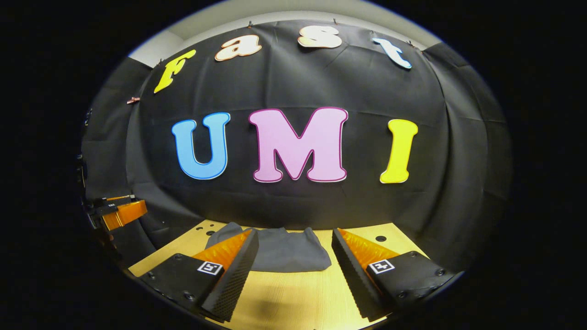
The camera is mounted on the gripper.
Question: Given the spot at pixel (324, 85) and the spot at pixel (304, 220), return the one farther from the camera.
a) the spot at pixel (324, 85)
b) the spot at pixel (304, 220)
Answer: b) the spot at pixel (304, 220)

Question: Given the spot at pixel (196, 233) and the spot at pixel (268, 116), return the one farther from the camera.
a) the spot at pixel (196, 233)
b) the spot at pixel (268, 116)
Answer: a) the spot at pixel (196, 233)

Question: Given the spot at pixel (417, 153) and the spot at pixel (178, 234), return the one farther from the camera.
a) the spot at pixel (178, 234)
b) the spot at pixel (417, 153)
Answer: a) the spot at pixel (178, 234)

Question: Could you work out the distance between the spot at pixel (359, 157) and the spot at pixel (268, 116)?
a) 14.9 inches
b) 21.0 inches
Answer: a) 14.9 inches

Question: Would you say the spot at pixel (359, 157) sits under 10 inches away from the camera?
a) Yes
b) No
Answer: b) No

